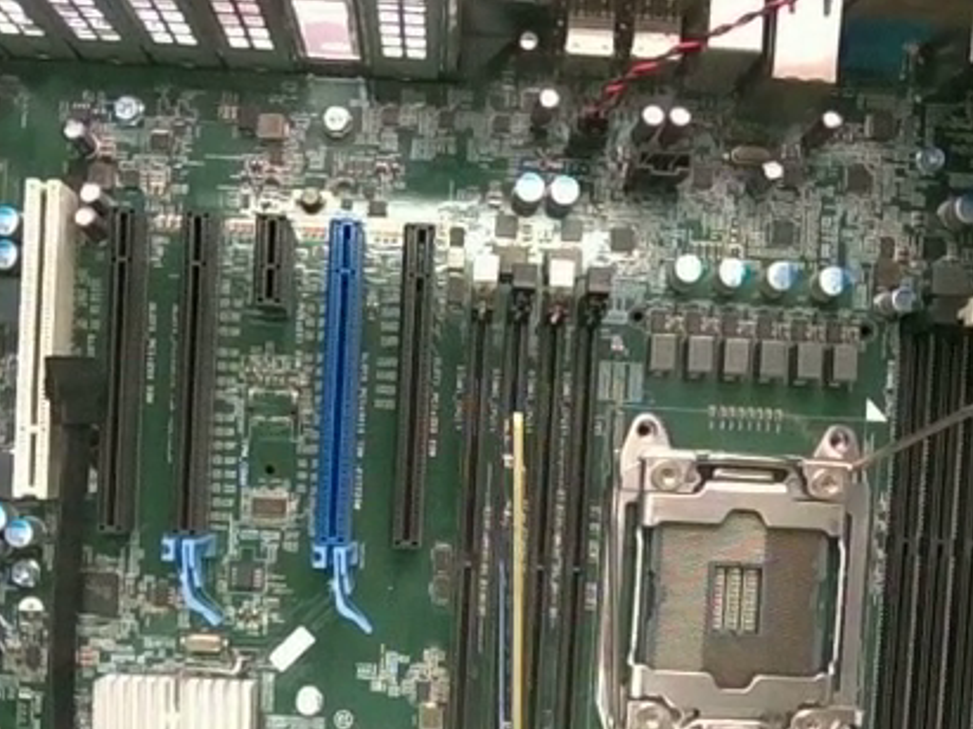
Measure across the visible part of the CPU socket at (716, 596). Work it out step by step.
Actual size ~ 7.5 cm
Edge pixels: (601, 590), (856, 605)
Apparent size = sqrt((856 - 601)**2 + (605 - 590)**2) = 255 px
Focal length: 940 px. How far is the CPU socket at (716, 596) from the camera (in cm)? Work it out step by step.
Distance = focal length * actual size / apparent size = 940 * 7.5 / 255 = 27.6 cm
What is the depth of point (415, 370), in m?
0.262
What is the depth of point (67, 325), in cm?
25.8
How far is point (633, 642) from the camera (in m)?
0.266
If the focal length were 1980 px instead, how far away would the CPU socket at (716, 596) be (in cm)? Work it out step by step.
Distance = focal length * actual size / apparent size = 1980 * 7.5 / 255 = 58.2 cm
